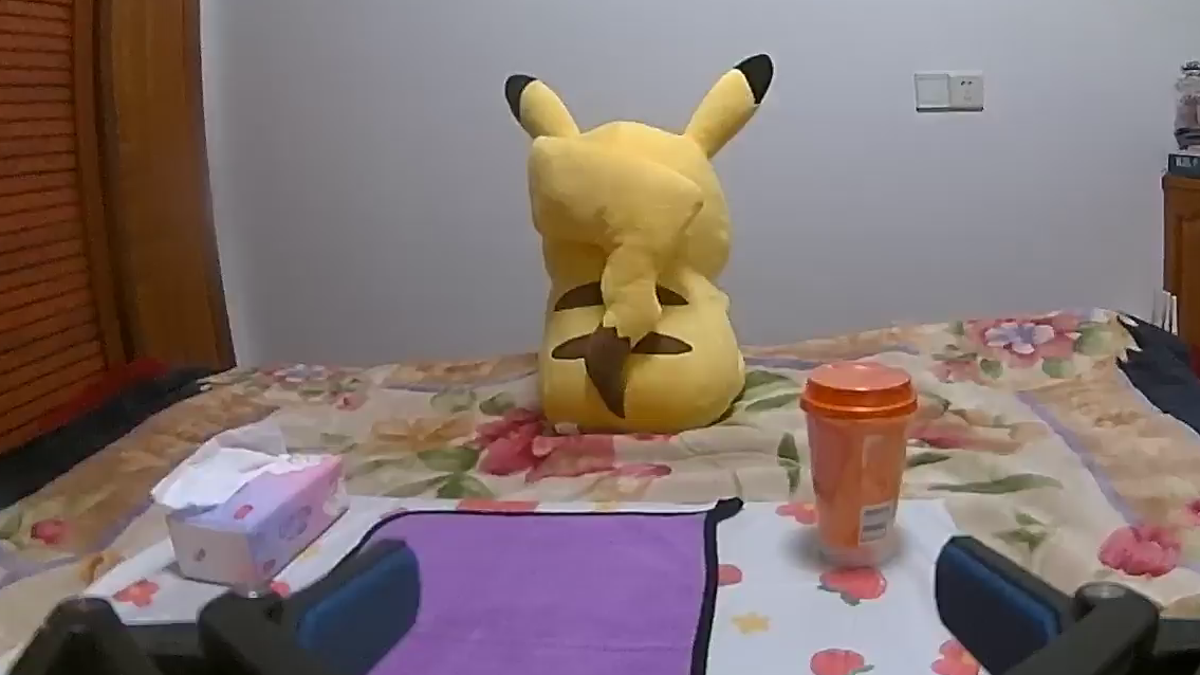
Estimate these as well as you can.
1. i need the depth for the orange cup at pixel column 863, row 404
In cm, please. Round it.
Approx. 50 centimeters
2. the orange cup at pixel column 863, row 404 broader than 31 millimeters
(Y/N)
Y
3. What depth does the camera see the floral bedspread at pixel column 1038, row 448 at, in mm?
Approx. 742 millimeters
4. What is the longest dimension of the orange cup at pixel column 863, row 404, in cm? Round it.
Approx. 14 centimeters
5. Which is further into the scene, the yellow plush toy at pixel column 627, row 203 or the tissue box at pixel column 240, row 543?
The yellow plush toy
